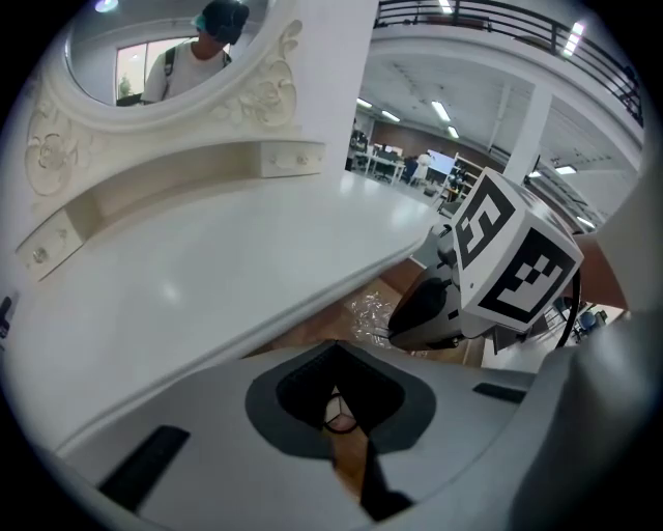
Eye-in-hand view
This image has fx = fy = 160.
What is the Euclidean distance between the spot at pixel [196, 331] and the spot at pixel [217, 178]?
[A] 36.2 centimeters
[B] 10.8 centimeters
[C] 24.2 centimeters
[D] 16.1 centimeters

[A] 36.2 centimeters

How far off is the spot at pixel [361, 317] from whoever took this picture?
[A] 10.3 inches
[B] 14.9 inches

[A] 10.3 inches

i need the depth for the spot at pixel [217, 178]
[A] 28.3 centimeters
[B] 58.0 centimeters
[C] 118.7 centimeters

[A] 28.3 centimeters

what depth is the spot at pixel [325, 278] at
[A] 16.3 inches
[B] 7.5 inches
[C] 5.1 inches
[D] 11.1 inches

[C] 5.1 inches

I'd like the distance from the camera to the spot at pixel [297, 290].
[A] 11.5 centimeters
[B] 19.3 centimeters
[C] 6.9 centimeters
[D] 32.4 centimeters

[A] 11.5 centimeters

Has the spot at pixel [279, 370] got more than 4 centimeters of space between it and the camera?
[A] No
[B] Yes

[B] Yes

